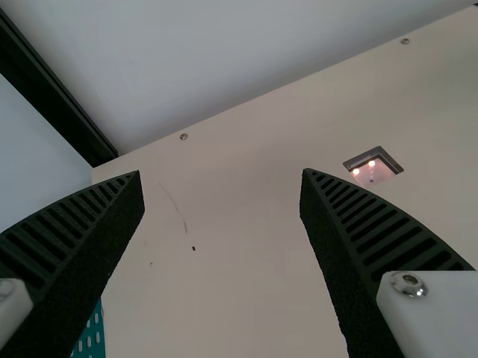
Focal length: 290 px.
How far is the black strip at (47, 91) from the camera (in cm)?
39.2
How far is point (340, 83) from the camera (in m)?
0.503
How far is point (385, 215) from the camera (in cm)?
9.3
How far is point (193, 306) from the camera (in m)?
0.333
